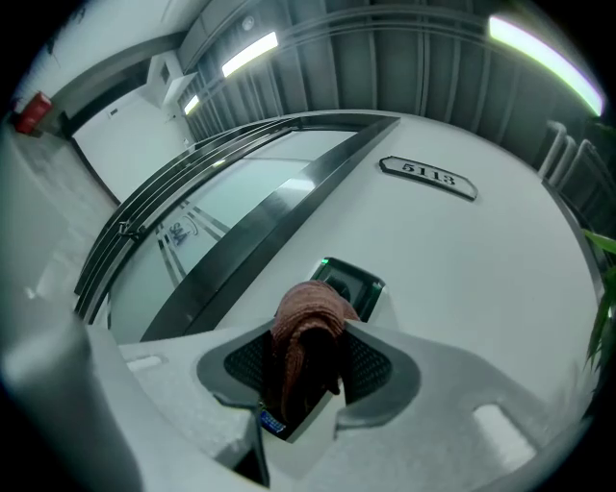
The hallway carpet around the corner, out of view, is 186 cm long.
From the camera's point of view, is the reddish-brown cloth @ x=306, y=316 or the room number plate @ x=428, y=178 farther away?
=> The room number plate.
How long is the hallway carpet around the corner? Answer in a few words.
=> 186 cm
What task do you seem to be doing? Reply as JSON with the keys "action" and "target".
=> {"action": "wiping with a cloth", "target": "dark panel on the wall"}
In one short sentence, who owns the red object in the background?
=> I can't tell from the photo who owns it.
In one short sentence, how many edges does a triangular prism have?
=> A triangular prism has nine edges.
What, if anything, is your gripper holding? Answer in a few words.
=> a reddish-brown cloth
